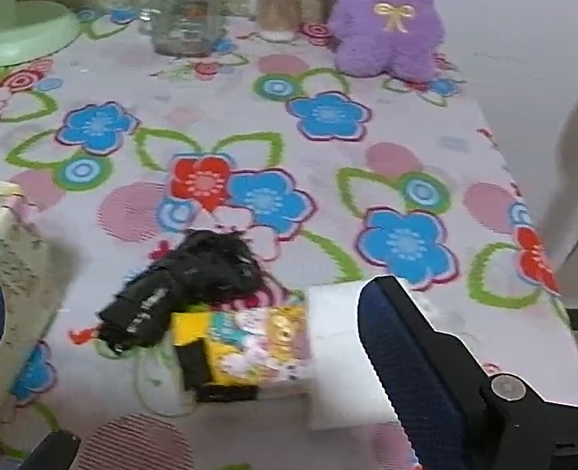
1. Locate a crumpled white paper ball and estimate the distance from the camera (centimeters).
I'd need a view that shows the crumpled white paper ball, and this one doesn't.
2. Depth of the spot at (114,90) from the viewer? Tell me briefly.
The spot at (114,90) lies at roughly 48.3 cm from the camera.
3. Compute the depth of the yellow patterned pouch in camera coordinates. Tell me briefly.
From the viewpoint of this photo, the yellow patterned pouch is 27.5 cm away.
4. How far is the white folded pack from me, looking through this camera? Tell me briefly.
In this image, the depth of the white folded pack is roughly 27.1 cm.
